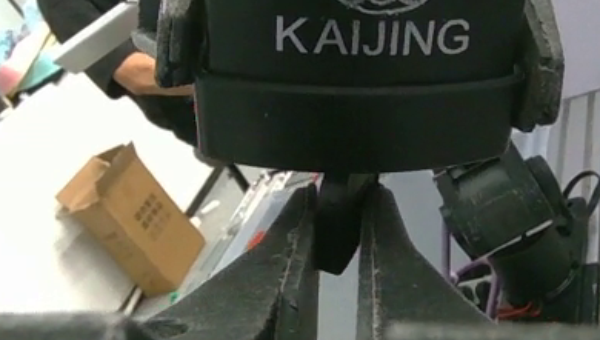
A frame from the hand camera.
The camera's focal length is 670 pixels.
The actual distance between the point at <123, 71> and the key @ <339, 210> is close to 100.4 centimeters.
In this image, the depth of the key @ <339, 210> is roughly 13.4 centimeters.
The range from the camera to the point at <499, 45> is 10.5 centimeters.
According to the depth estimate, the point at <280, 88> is 10.7 centimeters from the camera.
